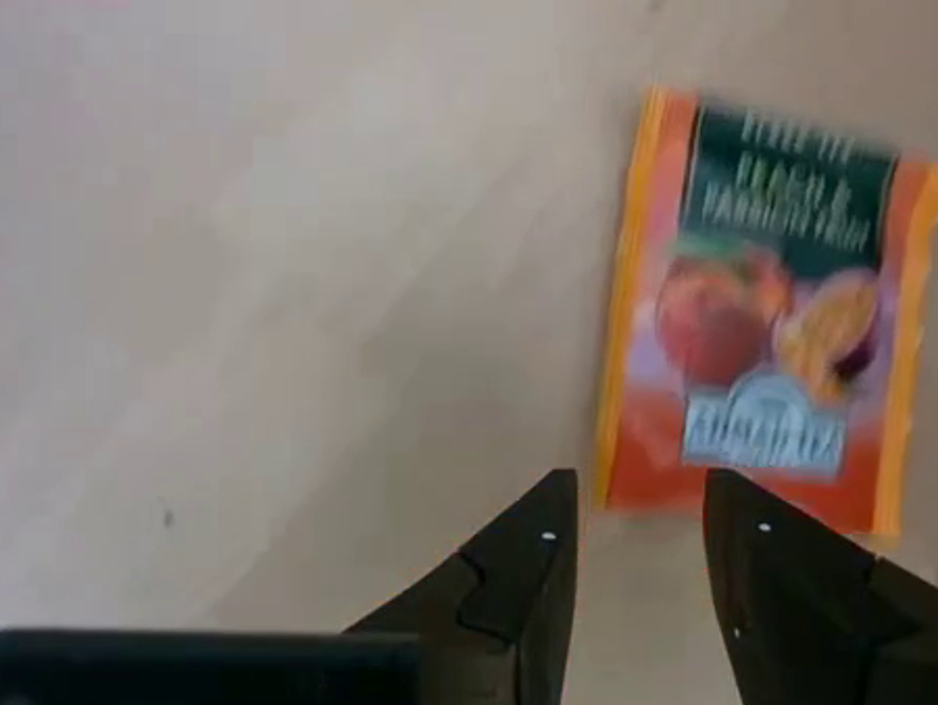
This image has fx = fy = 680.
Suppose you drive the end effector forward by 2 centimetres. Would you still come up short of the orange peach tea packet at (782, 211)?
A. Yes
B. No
A
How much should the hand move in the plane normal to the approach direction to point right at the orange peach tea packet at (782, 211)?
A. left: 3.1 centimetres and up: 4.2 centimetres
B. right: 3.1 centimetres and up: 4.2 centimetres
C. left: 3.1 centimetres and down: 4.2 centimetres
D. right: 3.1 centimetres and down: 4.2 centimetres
B
